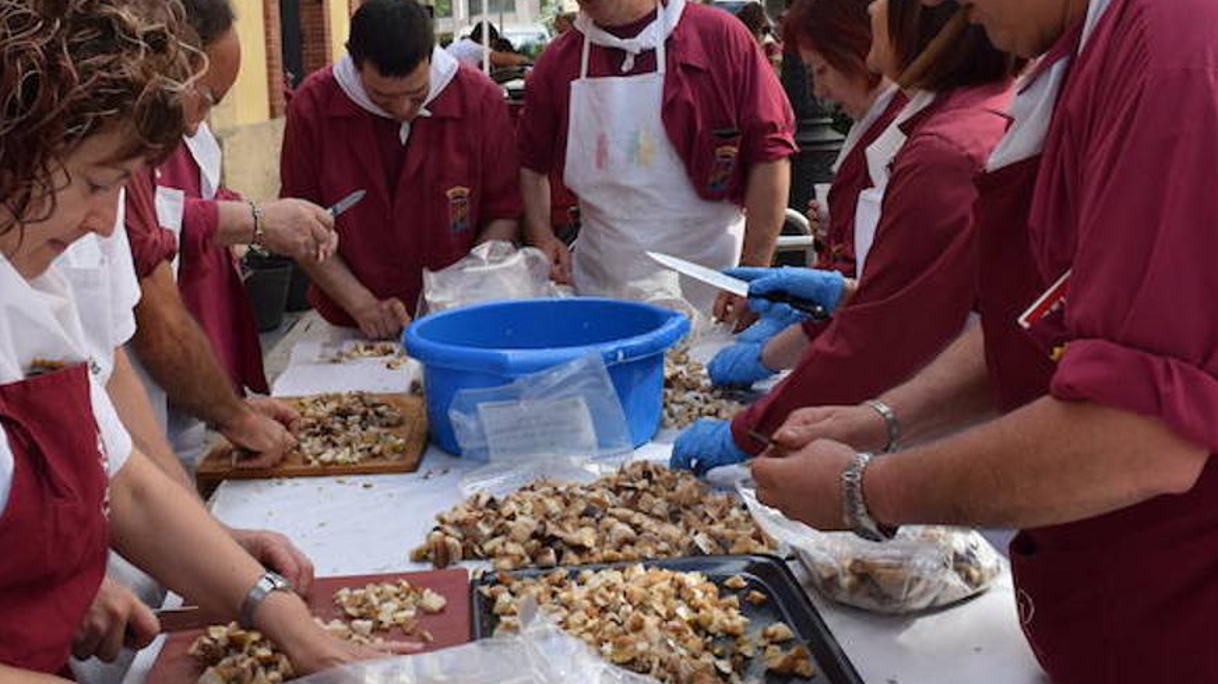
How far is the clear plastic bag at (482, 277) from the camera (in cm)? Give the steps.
Edge pixels: (422, 286), (550, 266)
Real span ≈ 36.5 cm
Span in the image = sqrt((550 - 422)^2 + (286 - 266)^2) = 130 px
Focal length ≈ 1440 px
Distance from the camera = focal length * real span / span in the image = 1440 * 36.5 / 130 = 404.3 cm
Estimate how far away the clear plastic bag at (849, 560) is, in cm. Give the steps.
Edge pixels: (750, 514), (1004, 563)
Real span ≈ 38.2 cm
Span in the image = sqrt((1004 - 750)^2 + (563 - 514)^2) = 259 px
Distance from the camera = focal length * real span / span in the image = 1440 * 38.2 / 259 = 212.4 cm
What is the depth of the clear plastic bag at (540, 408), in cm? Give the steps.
Edge pixels: (457, 447), (620, 400)
Real span ≈ 33.9 cm
Span in the image = sqrt((620 - 457)^2 + (447 - 400)^2) = 170 px
Distance from the camera = focal length * real span / span in the image = 1440 * 33.9 / 170 = 287.2 cm
